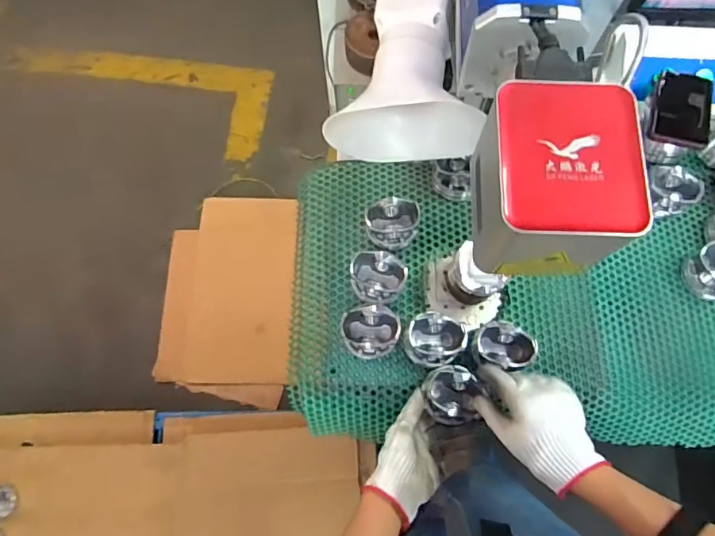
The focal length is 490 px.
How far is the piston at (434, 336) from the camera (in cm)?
64.7
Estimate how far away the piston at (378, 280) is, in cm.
66.0
